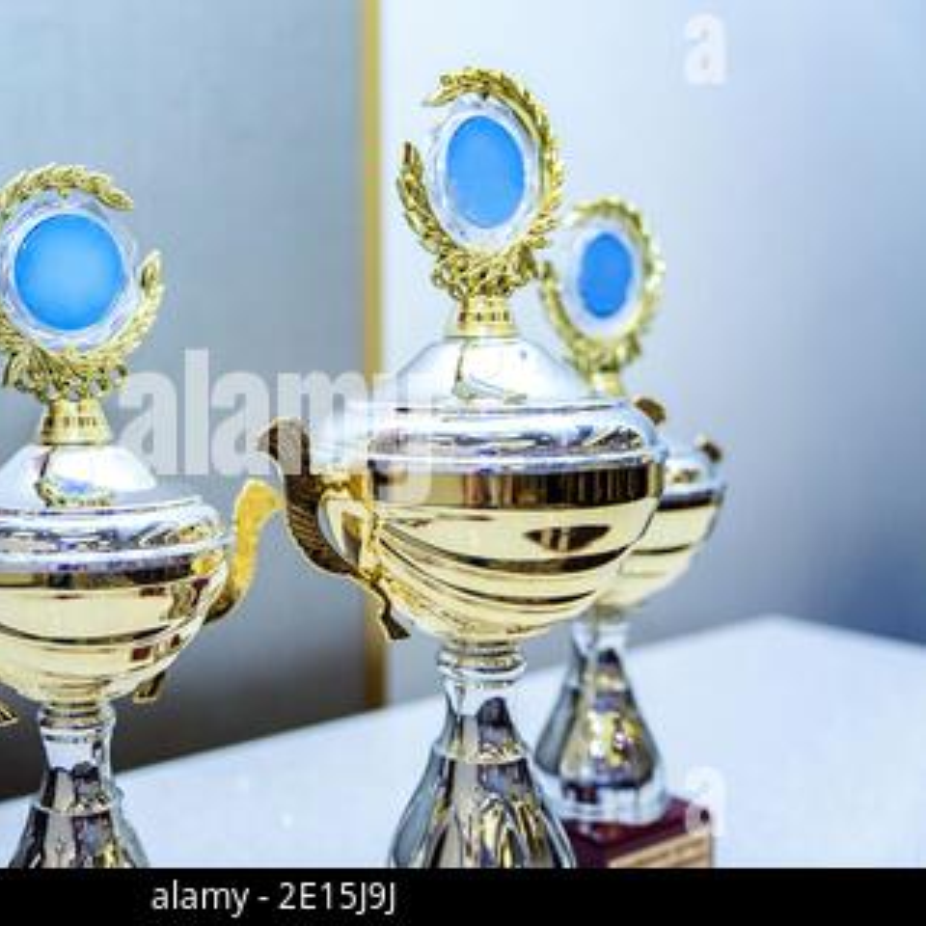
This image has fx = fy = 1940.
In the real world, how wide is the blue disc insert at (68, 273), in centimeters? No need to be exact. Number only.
3
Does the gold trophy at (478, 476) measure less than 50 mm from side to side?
no
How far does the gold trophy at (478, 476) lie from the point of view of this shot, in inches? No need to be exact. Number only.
22
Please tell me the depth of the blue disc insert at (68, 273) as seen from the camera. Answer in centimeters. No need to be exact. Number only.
56
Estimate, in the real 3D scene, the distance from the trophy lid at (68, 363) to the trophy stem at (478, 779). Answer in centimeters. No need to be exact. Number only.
18
